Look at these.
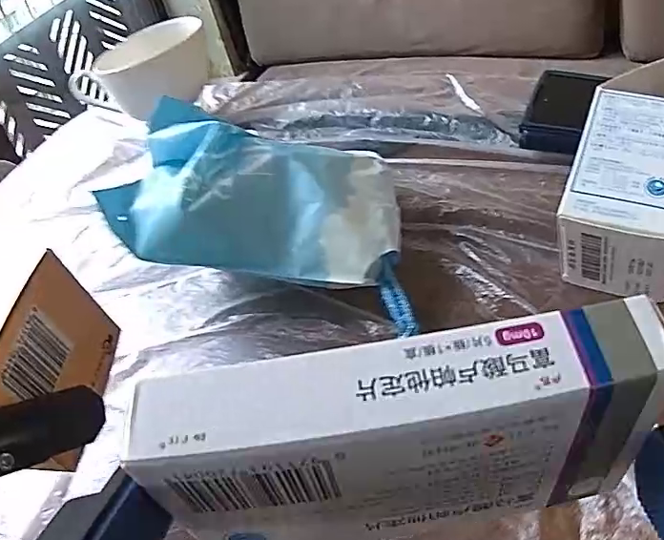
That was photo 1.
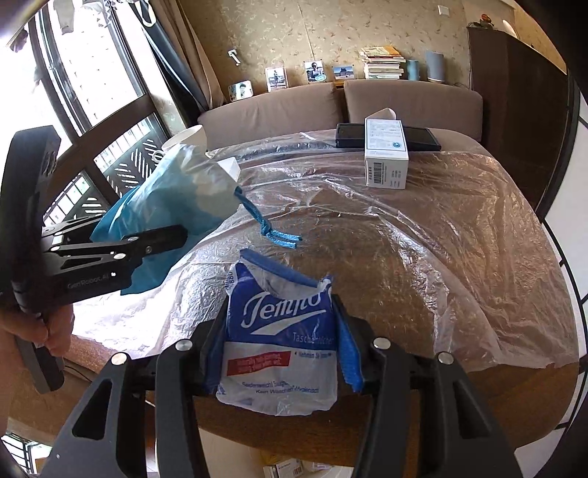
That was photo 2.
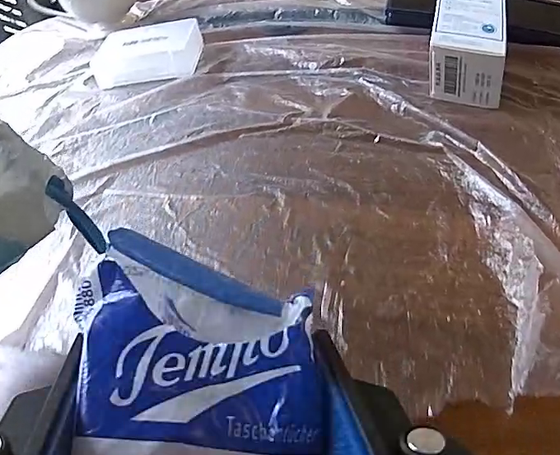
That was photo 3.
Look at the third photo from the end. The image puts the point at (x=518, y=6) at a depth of 1.190 m.
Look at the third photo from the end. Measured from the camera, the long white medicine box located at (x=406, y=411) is 0.087 m away.
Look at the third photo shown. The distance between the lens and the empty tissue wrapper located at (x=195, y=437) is 0.089 m.
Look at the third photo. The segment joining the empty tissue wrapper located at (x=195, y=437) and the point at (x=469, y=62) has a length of 0.261 m.
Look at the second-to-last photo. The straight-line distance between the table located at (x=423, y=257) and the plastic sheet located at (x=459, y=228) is 0.061 m.
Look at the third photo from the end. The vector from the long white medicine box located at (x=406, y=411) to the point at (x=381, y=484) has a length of 0.018 m.
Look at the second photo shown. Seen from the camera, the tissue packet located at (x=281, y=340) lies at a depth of 0.093 m.
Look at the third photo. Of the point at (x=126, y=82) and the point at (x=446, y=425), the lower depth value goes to the point at (x=446, y=425).
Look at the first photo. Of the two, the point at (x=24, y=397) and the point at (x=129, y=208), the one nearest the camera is the point at (x=24, y=397).
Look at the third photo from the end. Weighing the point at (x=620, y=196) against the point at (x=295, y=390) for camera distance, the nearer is the point at (x=295, y=390).
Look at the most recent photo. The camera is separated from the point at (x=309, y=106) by 0.312 m.
